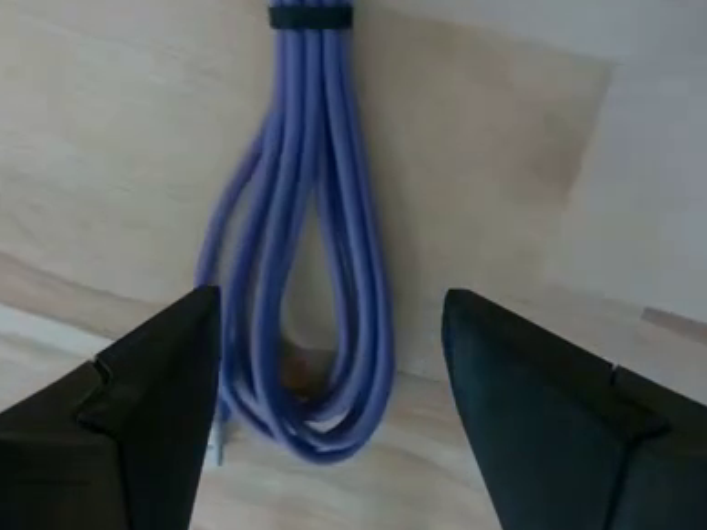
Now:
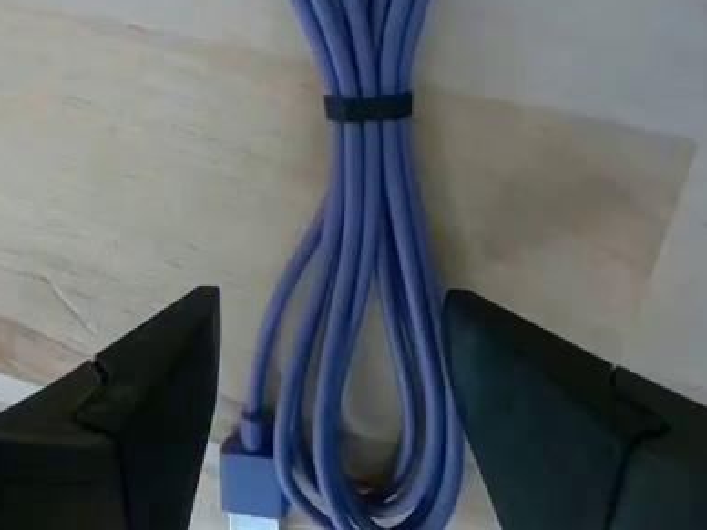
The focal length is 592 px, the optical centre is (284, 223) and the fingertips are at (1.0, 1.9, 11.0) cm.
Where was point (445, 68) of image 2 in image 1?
out of view
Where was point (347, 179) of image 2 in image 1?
[288, 88]
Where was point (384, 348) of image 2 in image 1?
[322, 262]
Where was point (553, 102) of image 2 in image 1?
[483, 21]
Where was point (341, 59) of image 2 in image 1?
out of view
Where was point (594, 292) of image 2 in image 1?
[517, 206]
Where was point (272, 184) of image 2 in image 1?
[214, 94]
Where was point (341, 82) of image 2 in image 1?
out of view
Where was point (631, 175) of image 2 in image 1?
[553, 94]
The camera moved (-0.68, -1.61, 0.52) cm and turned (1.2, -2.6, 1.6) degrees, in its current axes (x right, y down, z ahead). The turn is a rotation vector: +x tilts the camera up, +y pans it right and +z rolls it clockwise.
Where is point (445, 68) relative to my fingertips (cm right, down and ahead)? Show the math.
Match in image 1: out of view, so can't triangulate
Estimated depth ≈ 11.4 cm
Right of the camera = (x - centre x) * depth / focal length = (445 - 284) * 11.4 / 592 = 3.1 cm
Down from the camera = (y - centre y) * depth / focal length = (68 - 223) * 11.4 / 592 = -3.0 cm
From the fingertips = (right, down, depth) - fingertips = (3.1, -3.0, 11.4) - (1.0, 1.9, 11.0) = (2.1, -4.9, 0.4) cm
Between the fingers? no
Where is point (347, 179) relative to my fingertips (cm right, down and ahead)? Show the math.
Match in image 1: (288, 88)
Lens distortion: small
With the camera's turn undone = (288, 88) rotated by (-1.2, 2.6, -1.6) degrees = (311, 100)
Shift in y = 100 - 179 = -79 px
Pixels from centre = 100 - 223 = -123 px
Depth = (focal length * move down - pixels from centre * move ahead) / shift = (592 * (-1.61) - (-123) * 0.52) / (-79) = (-953.12 - (-63.96)) / (-79) = -889.16 / (-79) = 11.3 cm
Right of the camera = (x - centre x) * depth / focal length = (347 - 284) * 11.3 / 592 = 1.2 cm
Down from the camera = (y - centre y) * depth / focal length = (179 - 223) * 11.3 / 592 = -0.8 cm
From the fingertips = (right, down, depth) - fingertips = (1.2, -0.8, 11.3) - (1.0, 1.9, 11.0) = (0.2, -2.7, 0.3) cm
Between the fingers? no
